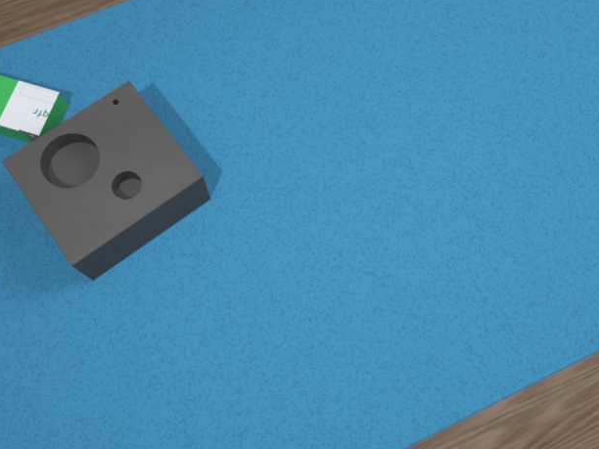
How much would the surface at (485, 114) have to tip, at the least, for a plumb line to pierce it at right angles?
around 0°
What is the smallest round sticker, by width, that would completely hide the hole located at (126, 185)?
around 0.026 metres
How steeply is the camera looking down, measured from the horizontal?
around 73°
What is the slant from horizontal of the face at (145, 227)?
around 90°
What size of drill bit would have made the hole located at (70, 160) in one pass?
around 0.052 metres
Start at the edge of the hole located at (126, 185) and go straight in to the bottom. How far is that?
around 0.018 metres
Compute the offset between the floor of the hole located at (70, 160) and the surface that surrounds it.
around 0.020 metres
